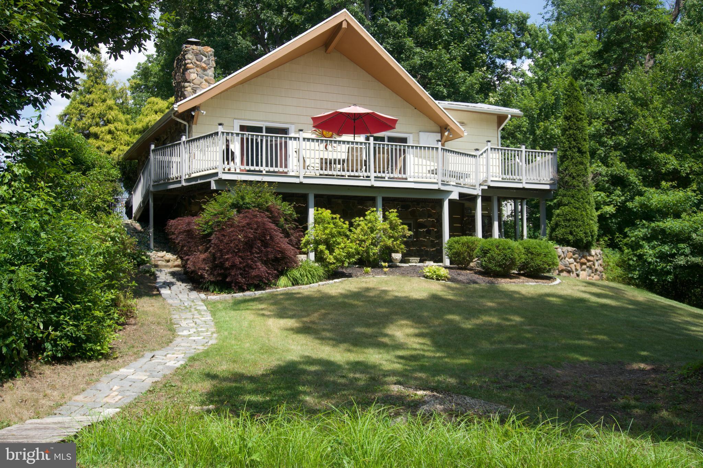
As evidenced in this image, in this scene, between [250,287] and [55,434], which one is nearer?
[55,434]

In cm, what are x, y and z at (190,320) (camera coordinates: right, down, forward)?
(-293, 158, 998)

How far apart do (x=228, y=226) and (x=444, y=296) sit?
16.5ft

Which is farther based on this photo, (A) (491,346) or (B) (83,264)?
(A) (491,346)

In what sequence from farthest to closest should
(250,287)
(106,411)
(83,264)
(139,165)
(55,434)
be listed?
(139,165), (250,287), (83,264), (106,411), (55,434)

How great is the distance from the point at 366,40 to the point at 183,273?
8778mm

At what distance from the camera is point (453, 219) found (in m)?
20.0

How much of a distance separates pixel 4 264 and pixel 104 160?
994 centimetres

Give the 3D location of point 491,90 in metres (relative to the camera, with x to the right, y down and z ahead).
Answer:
(8.37, -8.63, 32.78)

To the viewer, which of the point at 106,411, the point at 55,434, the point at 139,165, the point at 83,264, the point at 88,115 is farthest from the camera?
the point at 88,115

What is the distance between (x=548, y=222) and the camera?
2581cm

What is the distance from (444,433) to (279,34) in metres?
28.9

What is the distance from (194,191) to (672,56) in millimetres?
19912

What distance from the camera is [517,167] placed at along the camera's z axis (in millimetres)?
17984

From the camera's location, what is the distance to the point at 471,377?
22.4 ft

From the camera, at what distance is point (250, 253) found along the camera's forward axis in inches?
481

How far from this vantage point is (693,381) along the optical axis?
242 inches

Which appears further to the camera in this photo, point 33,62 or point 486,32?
point 486,32

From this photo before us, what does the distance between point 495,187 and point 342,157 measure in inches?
227

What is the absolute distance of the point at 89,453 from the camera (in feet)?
13.5

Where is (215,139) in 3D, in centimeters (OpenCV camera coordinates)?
(-352, -244, 1415)

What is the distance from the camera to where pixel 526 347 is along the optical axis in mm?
8445

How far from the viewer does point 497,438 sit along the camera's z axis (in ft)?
14.4
